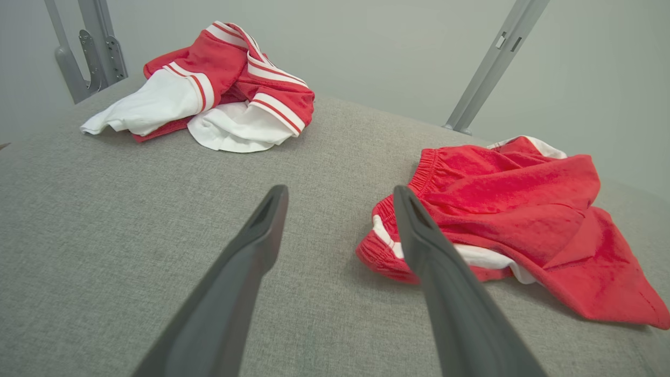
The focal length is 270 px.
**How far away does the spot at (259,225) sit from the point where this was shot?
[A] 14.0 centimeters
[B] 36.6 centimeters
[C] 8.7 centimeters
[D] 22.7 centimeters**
[C]

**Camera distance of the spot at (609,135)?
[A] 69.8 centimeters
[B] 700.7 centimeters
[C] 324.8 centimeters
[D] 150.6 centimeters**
[A]

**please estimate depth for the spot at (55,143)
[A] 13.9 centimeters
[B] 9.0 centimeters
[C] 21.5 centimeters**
[C]

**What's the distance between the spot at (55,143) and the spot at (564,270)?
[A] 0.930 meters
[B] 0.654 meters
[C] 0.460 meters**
[C]

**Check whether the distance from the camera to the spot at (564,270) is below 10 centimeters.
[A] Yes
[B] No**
[B]

